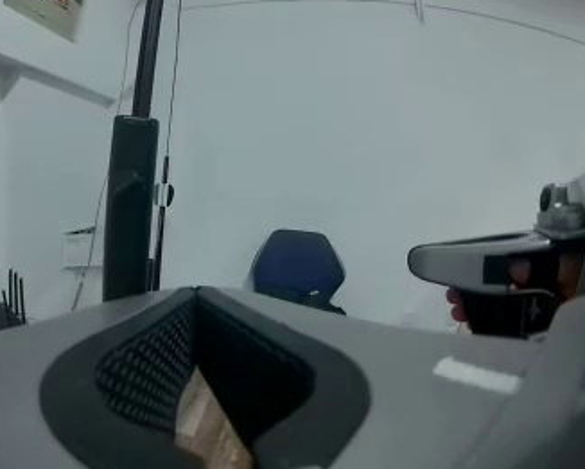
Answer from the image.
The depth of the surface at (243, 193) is 5 ft.
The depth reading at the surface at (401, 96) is 5 ft.
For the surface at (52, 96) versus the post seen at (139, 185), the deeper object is the surface at (52, 96).
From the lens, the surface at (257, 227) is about 5 ft away.
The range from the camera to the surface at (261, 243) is 5 ft.
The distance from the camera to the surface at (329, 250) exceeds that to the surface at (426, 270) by 4 ft.
